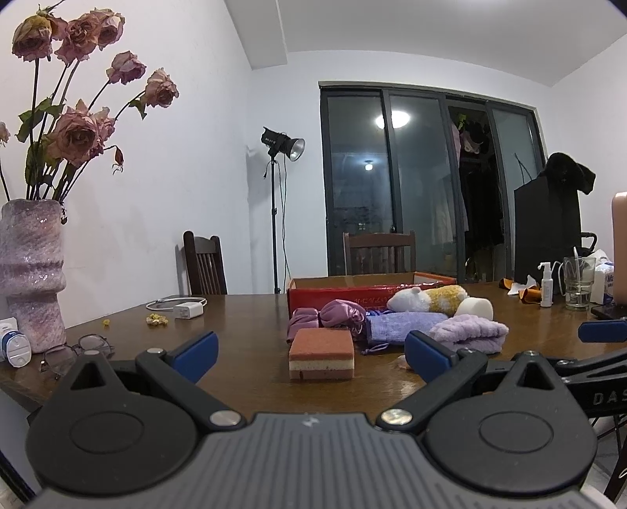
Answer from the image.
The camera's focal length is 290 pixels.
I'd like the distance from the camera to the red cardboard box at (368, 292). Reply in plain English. The distance between the lens and the red cardboard box at (368, 292) is 0.51 m.
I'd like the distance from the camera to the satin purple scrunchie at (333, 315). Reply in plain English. The distance between the lens and the satin purple scrunchie at (333, 315) is 0.39 m.
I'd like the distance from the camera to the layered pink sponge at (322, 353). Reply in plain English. The distance between the lens and the layered pink sponge at (322, 353) is 0.30 m.
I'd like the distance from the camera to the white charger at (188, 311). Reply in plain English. The distance between the lens and the white charger at (188, 311) is 0.59 m.
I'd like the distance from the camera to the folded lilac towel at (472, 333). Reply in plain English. The distance between the lens and the folded lilac towel at (472, 333) is 0.30 m.
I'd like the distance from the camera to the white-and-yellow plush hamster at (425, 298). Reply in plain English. The distance between the lens and the white-and-yellow plush hamster at (425, 298) is 0.45 m.
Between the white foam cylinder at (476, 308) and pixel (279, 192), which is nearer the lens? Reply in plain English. Between pixel (279, 192) and the white foam cylinder at (476, 308), the one more in the foreground is the white foam cylinder at (476, 308).
